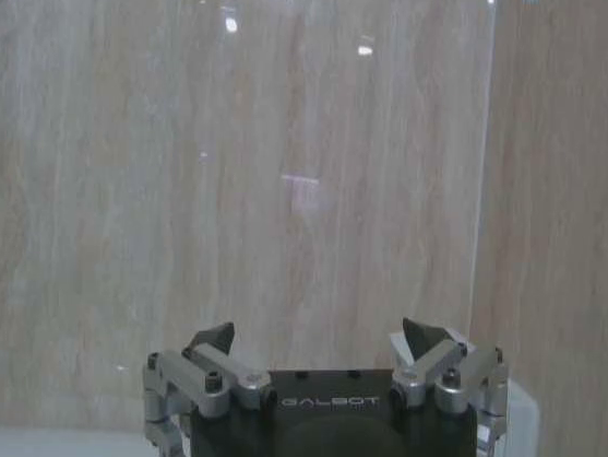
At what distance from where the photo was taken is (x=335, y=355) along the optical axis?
1.629 ft

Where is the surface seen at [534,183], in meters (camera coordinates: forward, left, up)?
(0.488, -0.324, 0.048)

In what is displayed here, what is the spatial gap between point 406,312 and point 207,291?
0.28 meters

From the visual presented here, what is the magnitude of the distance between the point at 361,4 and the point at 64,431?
589 mm

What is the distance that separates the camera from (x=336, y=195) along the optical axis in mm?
509

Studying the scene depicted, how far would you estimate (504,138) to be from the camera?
529 millimetres

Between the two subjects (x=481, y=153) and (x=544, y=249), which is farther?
(x=481, y=153)

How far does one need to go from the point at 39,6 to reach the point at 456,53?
607 mm

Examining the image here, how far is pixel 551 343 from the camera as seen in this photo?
435 mm

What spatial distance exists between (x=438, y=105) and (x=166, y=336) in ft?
1.53

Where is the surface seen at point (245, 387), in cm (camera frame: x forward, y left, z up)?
(12.2, 2.0, -4.1)

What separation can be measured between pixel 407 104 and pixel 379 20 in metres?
0.10

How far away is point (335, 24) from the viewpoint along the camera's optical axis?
521mm

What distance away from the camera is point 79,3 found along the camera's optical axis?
1.615ft

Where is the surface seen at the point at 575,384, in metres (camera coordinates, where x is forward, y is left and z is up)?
(0.395, -0.310, -0.133)

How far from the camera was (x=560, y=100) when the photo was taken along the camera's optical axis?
45.1 centimetres

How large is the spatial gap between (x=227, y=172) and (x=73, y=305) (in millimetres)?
248

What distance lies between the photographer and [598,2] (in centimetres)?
40.5

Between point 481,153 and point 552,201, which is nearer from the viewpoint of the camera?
point 552,201

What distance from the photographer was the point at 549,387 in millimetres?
430
